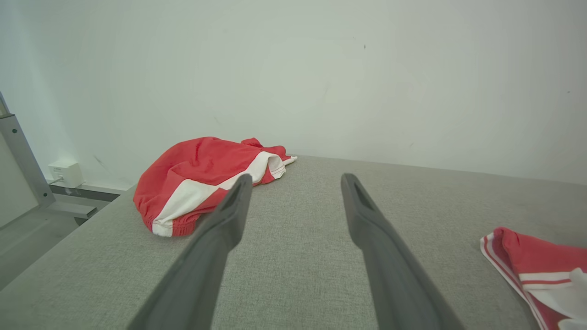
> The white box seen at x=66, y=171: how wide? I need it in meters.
0.105
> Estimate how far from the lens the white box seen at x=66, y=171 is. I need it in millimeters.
772
